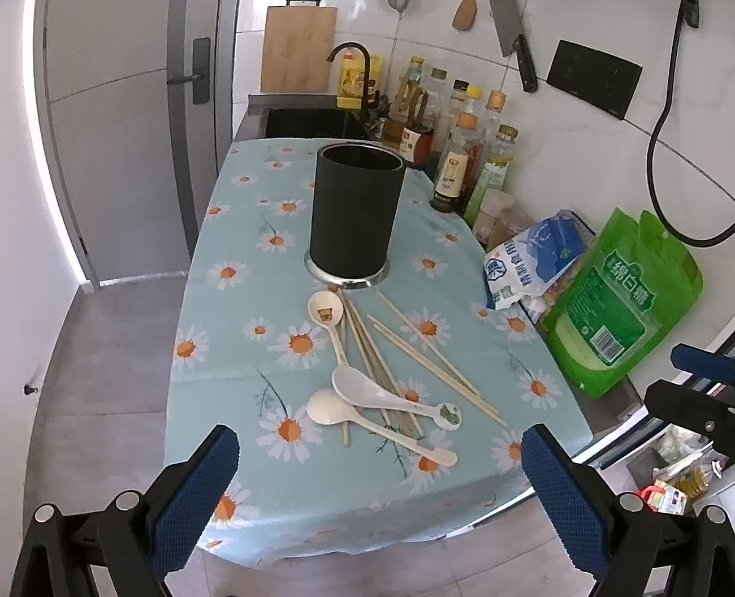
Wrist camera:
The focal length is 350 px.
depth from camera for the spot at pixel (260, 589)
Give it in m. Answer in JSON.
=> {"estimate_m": 0.760}
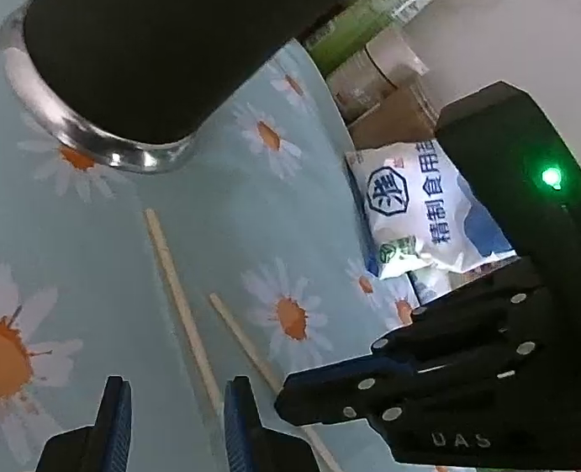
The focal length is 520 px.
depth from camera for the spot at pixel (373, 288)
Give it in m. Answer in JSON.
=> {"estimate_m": 0.348}
